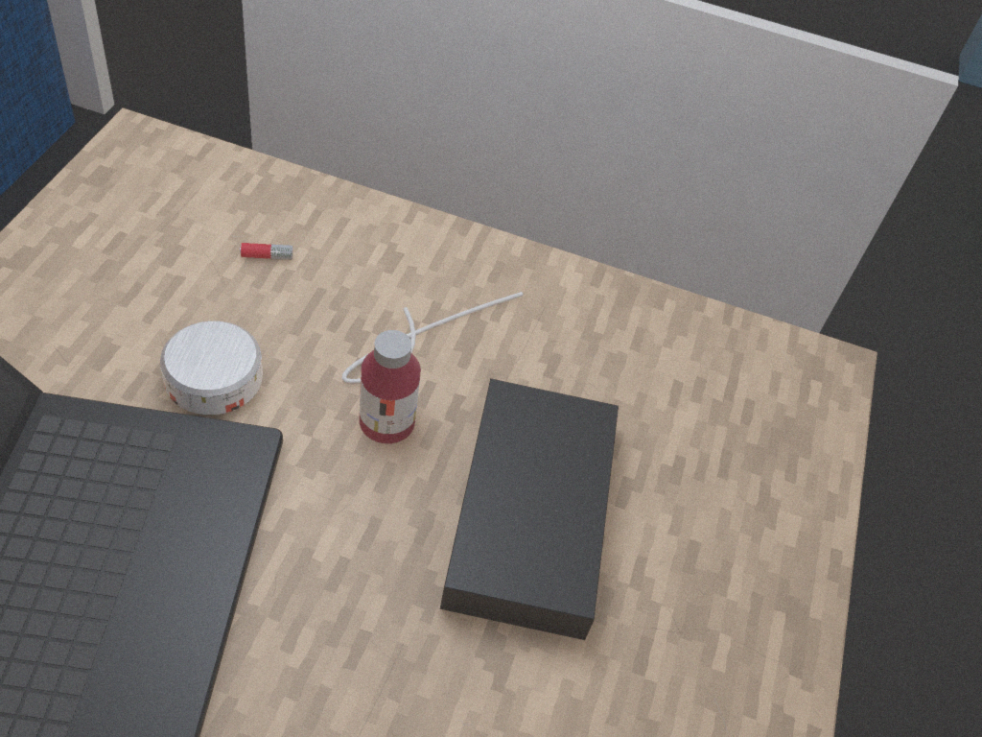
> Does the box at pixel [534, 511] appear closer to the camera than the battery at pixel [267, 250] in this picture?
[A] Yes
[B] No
[A] Yes
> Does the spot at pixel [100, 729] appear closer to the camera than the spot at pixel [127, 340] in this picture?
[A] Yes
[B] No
[A] Yes
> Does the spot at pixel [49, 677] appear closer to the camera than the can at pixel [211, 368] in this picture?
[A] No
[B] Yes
[B] Yes
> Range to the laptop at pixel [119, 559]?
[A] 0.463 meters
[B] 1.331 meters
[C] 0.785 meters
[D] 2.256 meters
[C] 0.785 meters
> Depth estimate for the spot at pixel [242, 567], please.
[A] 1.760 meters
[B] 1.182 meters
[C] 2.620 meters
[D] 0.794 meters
[D] 0.794 meters
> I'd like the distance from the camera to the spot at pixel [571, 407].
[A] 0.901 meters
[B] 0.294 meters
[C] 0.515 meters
[A] 0.901 meters
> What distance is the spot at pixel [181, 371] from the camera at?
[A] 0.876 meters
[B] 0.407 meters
[A] 0.876 meters
